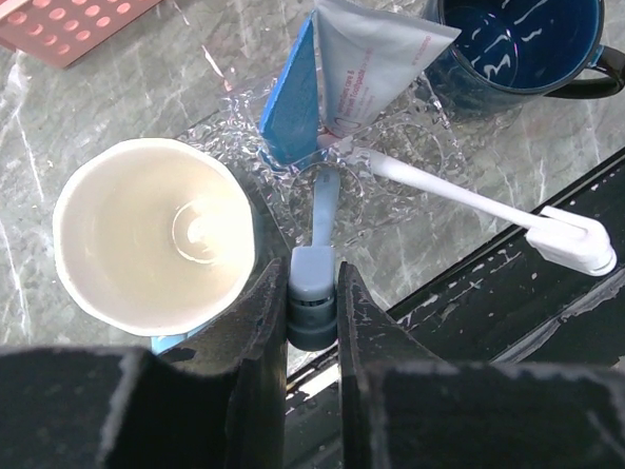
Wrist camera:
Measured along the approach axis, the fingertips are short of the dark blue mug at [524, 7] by 0.197 metres.
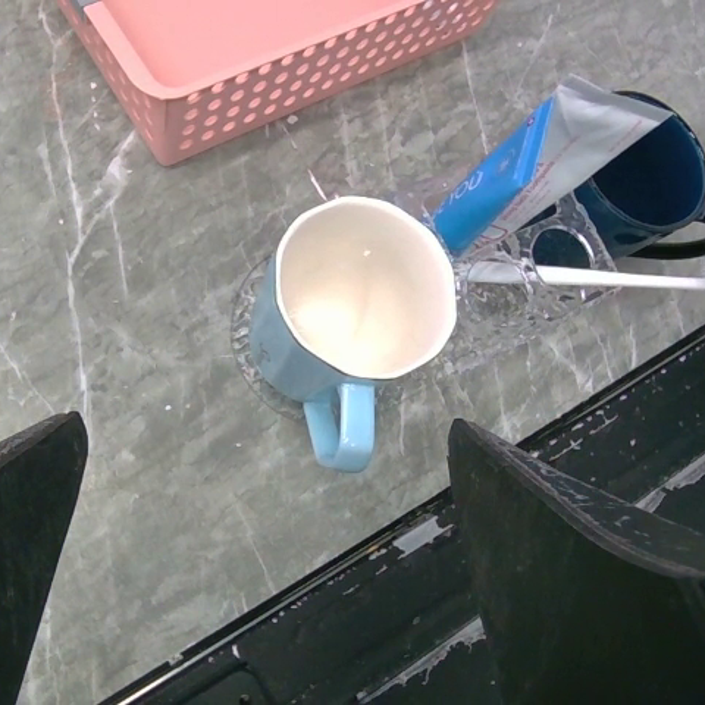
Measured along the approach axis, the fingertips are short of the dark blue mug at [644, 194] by 0.259 metres.
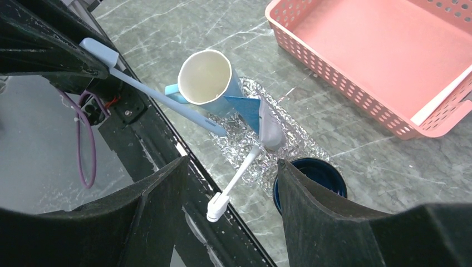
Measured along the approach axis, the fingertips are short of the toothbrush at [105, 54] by 0.089 metres.
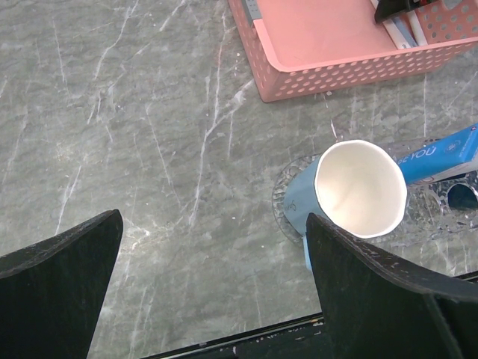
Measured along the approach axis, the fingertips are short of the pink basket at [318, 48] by 0.333 metres.
